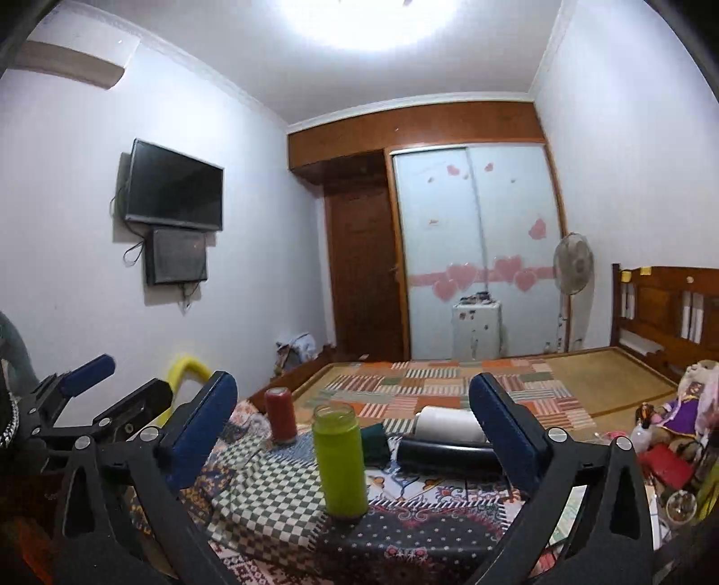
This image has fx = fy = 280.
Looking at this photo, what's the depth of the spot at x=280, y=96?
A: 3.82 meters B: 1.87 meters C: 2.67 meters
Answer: B
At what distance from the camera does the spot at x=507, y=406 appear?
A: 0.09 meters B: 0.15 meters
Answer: A
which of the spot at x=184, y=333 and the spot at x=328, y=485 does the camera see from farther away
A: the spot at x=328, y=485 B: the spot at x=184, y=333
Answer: B
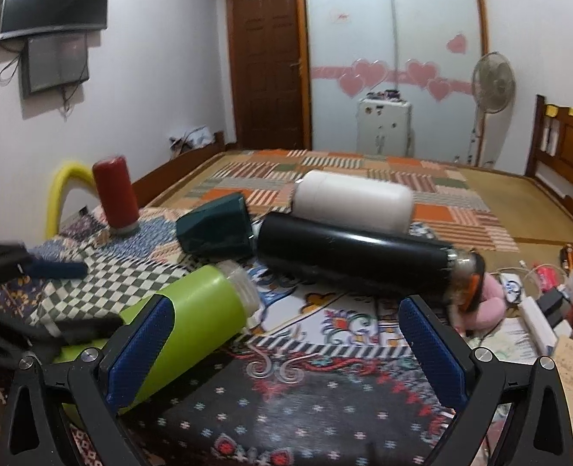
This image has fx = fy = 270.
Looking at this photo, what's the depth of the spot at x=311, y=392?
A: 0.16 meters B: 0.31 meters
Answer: A
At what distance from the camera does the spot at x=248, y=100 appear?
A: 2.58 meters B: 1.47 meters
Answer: A
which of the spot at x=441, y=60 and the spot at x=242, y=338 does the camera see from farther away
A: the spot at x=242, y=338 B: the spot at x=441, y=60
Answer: B
